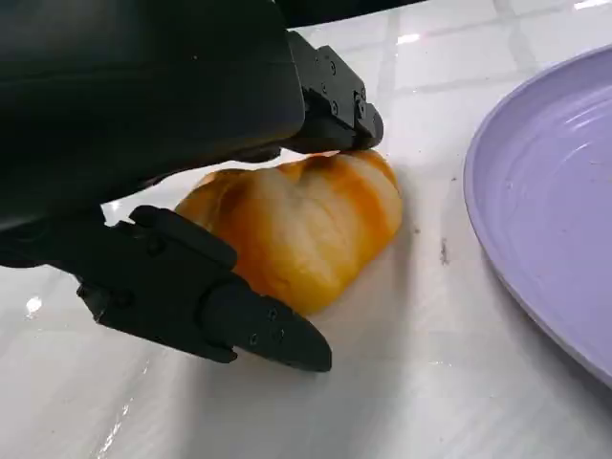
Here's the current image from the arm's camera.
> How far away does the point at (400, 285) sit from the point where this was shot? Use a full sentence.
From where the picture was taken, the point at (400, 285) is about 0.148 m away.
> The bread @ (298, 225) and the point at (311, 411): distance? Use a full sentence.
The distance of the bread @ (298, 225) from the point at (311, 411) is about 0.063 m.
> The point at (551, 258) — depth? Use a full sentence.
Along the camera's viewing axis, the point at (551, 258) is 0.131 m out.
